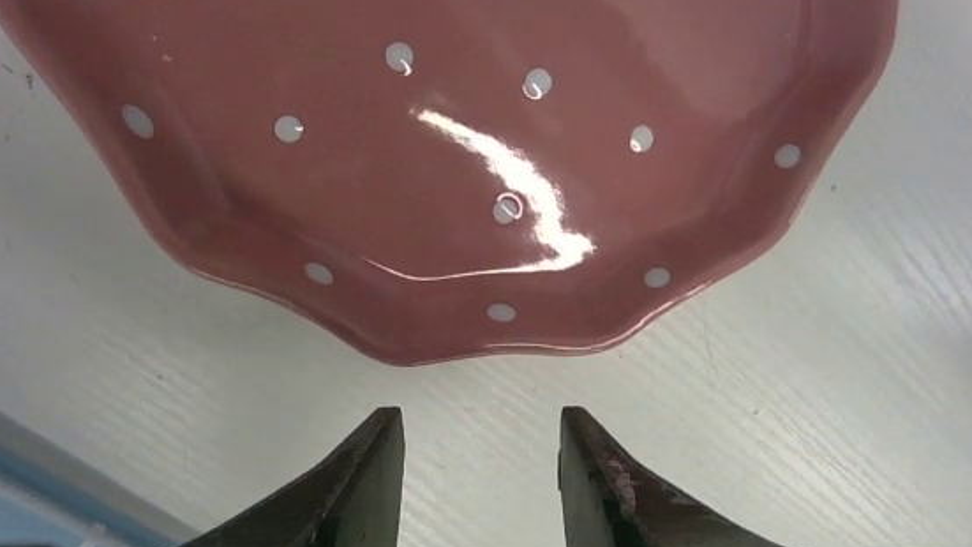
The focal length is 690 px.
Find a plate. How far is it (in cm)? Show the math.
Position in the image: (456, 131)
Edges: (89, 135), (838, 135)
Span in pixels = 838 − 89 = 749 px
Real span ≈ 17.7 cm
Distance from the camera = focal length × real span ÷ span in pixels = 690 × 17.7 ÷ 749 = 16.3 cm
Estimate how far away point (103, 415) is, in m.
0.161
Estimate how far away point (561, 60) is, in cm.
16.8
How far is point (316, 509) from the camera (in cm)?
8.9
